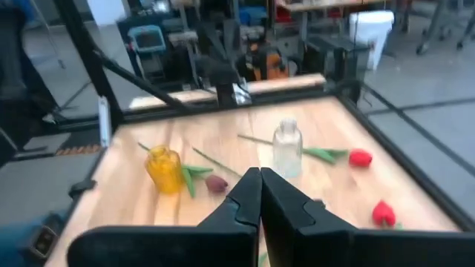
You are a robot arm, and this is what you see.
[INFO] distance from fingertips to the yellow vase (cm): 41.4
